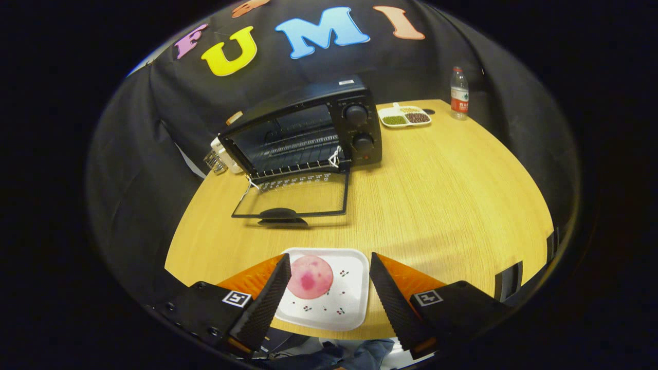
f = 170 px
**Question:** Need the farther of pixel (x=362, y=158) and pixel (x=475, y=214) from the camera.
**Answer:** pixel (x=362, y=158)

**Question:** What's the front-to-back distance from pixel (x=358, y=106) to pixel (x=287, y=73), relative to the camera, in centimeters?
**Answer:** 28.8 cm

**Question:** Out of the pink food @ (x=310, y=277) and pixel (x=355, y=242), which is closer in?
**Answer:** the pink food @ (x=310, y=277)

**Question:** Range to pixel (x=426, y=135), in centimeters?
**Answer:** 36.1 cm

